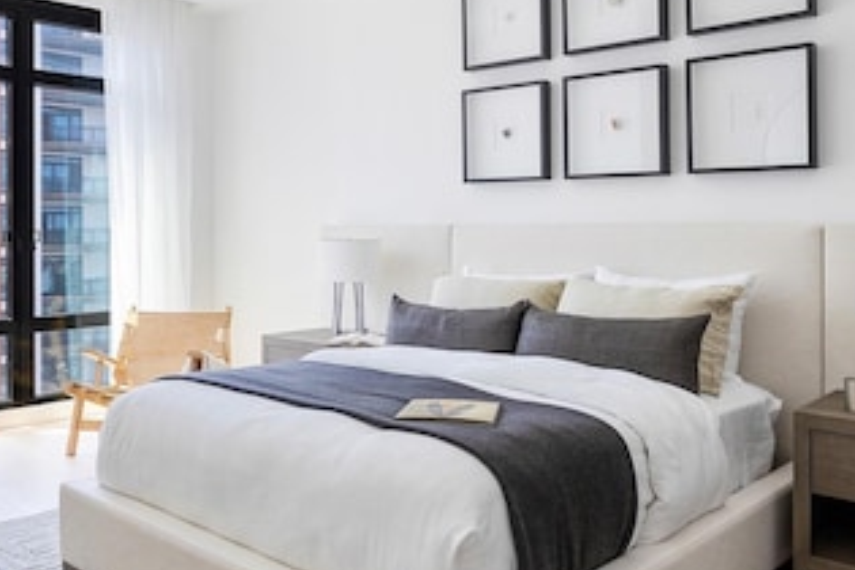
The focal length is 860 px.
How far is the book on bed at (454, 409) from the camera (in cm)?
232.2
